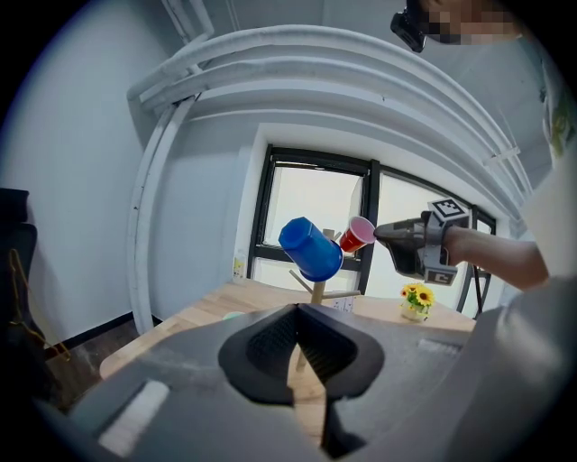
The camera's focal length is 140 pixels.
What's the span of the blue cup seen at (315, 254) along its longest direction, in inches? 3.6 inches, roughly.
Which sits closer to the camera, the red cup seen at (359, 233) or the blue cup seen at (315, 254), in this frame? The blue cup is the nearer one.
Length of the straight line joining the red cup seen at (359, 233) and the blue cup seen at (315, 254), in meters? Estimated: 0.174 meters.
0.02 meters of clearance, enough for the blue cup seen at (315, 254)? No.
